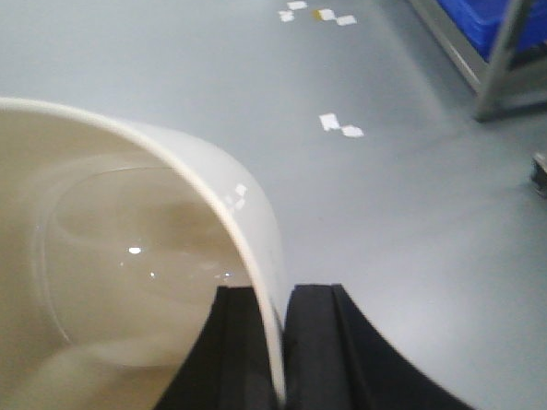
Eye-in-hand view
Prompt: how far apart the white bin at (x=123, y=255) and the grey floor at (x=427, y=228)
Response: 114.3 cm.

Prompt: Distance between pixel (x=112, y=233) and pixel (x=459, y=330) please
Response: 103.9 cm.

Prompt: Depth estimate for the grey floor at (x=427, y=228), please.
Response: 123.4 cm.

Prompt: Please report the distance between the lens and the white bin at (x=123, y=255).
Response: 19.9 cm.

